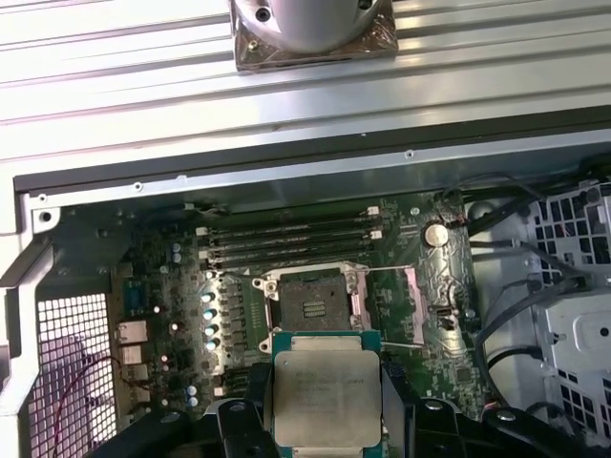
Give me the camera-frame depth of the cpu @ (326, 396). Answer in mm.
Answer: approx. 155 millimetres
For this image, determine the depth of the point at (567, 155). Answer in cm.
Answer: approx. 26.3 centimetres
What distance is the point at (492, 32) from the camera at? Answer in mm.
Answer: approx. 372 millimetres
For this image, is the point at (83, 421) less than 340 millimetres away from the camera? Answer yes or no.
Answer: yes
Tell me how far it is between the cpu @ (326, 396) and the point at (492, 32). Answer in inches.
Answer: approx. 15.2 inches
